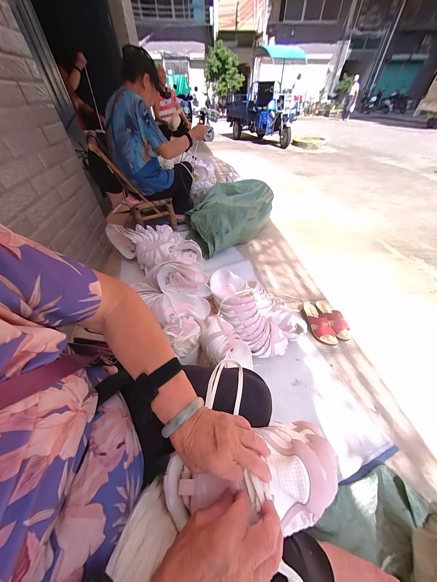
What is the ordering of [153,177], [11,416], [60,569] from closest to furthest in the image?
[11,416]
[60,569]
[153,177]

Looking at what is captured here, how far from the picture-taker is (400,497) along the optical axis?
20.90 inches

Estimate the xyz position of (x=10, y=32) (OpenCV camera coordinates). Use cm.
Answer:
(-69.1, -85.8, 63.5)

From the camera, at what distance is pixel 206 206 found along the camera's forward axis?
124.9cm

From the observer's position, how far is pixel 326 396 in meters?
0.701

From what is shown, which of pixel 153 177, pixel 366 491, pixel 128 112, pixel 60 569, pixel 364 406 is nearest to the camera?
pixel 60 569

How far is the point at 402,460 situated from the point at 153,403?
2.711ft

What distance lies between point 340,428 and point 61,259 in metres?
0.869

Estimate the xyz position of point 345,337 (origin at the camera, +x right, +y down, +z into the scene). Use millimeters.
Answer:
(579, 211, 871)

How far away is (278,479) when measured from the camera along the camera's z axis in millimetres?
254

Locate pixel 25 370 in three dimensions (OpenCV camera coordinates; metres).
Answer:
(-0.170, 0.070, 0.168)

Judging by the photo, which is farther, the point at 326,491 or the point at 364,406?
the point at 364,406

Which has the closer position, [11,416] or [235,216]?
[11,416]

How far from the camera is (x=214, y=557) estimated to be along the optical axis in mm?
178

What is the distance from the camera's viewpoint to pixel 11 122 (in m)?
0.624

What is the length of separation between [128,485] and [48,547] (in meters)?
0.091

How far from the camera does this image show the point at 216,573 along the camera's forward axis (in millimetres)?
173

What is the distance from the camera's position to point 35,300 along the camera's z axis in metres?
0.189

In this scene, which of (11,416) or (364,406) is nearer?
(11,416)

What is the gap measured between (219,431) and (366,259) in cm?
170.9

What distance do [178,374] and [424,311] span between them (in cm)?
152.0

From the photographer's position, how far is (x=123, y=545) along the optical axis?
8.80 inches

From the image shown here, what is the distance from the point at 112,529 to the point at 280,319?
694mm
